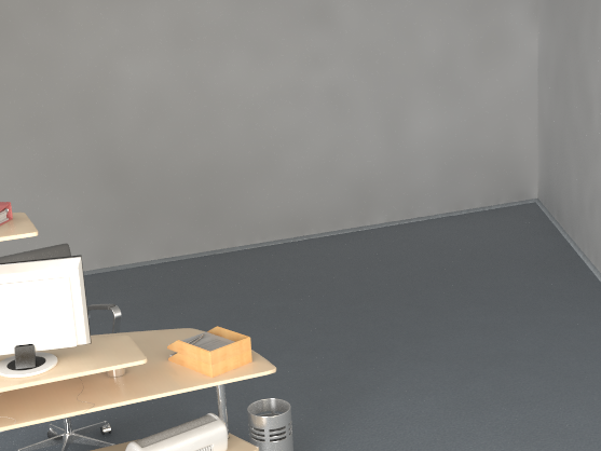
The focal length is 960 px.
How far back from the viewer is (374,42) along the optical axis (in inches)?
355

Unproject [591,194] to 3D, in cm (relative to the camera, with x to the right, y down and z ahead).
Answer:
(231, -24, 766)

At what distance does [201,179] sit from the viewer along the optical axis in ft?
28.2

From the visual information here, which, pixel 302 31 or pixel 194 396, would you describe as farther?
pixel 302 31

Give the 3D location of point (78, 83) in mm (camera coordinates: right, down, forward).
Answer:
(-1873, -1195, 8002)

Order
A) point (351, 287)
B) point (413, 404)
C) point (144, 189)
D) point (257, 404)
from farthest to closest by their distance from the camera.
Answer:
1. point (144, 189)
2. point (351, 287)
3. point (413, 404)
4. point (257, 404)

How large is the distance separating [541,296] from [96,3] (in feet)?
14.1

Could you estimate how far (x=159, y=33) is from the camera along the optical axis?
26.9ft

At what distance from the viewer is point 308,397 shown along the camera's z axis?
18.2 feet

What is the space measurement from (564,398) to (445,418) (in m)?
0.71

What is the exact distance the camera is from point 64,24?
786cm

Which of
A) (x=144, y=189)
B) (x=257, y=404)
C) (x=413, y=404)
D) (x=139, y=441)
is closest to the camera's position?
(x=139, y=441)

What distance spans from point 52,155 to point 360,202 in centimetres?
298

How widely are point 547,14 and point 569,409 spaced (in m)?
5.03

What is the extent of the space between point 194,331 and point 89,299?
3267mm

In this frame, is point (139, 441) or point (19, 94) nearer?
point (139, 441)

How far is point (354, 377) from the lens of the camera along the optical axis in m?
5.81

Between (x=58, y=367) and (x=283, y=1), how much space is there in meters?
5.49

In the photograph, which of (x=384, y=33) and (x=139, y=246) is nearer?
(x=139, y=246)

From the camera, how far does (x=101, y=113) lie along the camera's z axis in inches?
320

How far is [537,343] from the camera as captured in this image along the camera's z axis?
20.3ft

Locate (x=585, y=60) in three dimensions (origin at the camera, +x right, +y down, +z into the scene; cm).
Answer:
(227, -131, 768)

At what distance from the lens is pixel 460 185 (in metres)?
9.70
